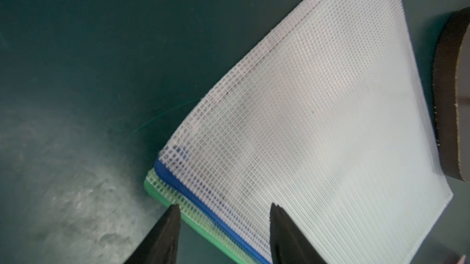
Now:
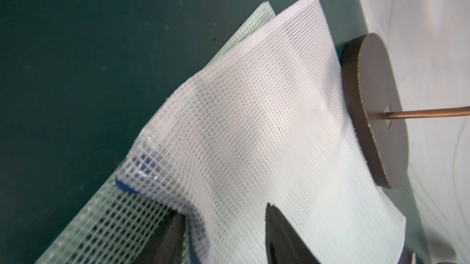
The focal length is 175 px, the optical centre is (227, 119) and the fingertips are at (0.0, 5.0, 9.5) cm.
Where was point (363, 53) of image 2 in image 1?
out of view
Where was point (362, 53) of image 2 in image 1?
out of view
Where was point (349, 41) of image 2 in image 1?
[459, 10]
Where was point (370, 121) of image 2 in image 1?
[458, 101]
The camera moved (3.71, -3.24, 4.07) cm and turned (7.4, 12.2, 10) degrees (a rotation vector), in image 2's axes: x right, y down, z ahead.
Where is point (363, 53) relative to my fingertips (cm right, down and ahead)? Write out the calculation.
In image 1: out of view, so can't triangulate
Estimated depth: about 19.8 cm
Right of the camera: about 15.4 cm
Down from the camera: about -7.0 cm
From the fingertips = (right, down, depth) - fingertips = (15.4, -7.0, 19.8) - (0.0, 5.0, 9.5) = (15.4, -12.0, 10.3) cm
Between the fingers? no
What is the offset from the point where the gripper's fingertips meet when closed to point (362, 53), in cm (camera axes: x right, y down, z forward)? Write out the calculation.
In image 1: out of view, so can't triangulate
Estimated depth: about 19.7 cm
Right of the camera: about 15.2 cm
Down from the camera: about -7.0 cm
From the fingertips = (right, down, depth) - fingertips = (15.2, -7.0, 19.7) - (0.0, 5.0, 9.5) = (15.2, -12.0, 10.2) cm
Between the fingers? no
